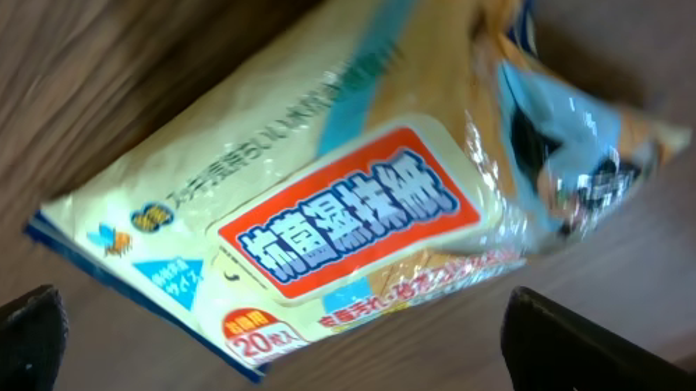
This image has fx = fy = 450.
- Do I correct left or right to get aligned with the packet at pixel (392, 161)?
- Right.
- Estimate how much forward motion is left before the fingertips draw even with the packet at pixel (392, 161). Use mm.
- 47 mm.
